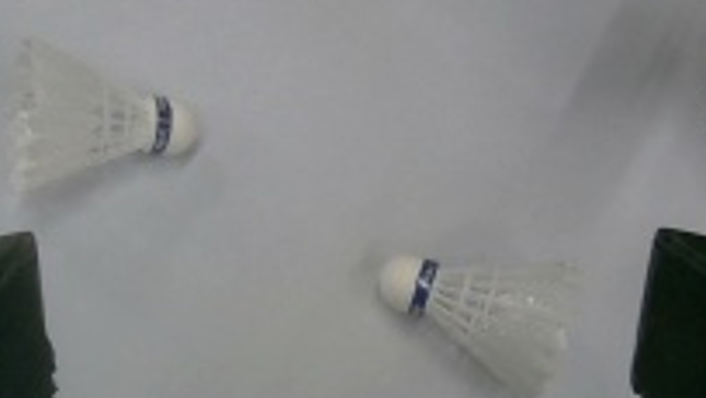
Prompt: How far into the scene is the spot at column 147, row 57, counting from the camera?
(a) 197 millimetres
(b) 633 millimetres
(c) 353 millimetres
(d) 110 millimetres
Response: c

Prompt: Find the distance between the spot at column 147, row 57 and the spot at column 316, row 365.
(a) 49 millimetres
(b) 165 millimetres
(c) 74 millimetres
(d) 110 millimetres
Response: b

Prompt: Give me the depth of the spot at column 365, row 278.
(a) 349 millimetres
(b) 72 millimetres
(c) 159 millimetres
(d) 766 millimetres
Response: a

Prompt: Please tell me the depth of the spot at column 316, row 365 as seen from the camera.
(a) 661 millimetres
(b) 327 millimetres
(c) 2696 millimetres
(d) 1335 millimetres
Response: b

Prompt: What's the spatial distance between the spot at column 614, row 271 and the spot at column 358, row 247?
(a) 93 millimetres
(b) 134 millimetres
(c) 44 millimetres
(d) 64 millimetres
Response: b

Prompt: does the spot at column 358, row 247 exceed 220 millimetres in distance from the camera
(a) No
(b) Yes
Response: b

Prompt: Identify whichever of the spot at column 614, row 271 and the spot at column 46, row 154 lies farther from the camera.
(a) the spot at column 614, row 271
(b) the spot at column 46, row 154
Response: a

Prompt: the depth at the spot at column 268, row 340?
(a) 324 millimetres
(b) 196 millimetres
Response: a

